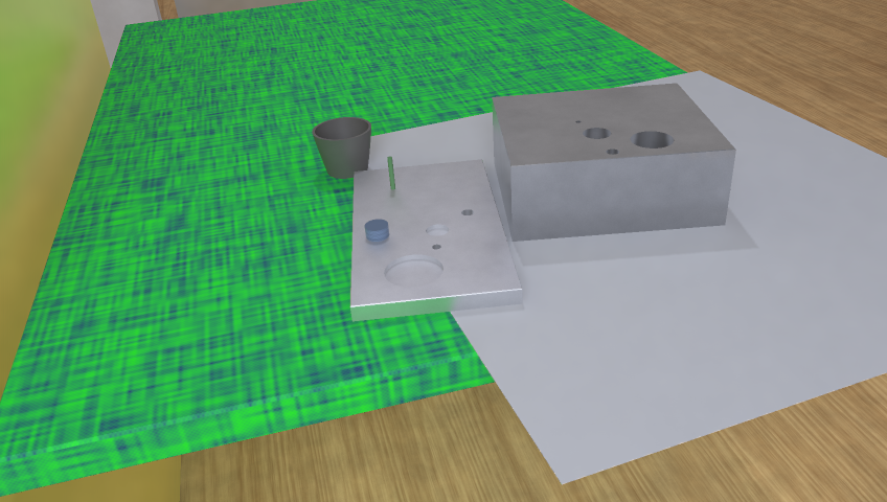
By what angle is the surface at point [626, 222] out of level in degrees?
90 deg

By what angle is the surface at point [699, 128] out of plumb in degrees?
90 deg

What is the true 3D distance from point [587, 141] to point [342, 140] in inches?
9 in

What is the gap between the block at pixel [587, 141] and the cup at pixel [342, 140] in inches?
4 in

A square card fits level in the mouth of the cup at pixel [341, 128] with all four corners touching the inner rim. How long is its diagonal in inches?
2 in

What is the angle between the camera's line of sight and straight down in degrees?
58 deg

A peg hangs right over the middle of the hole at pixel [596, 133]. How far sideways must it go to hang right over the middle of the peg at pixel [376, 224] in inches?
7 in

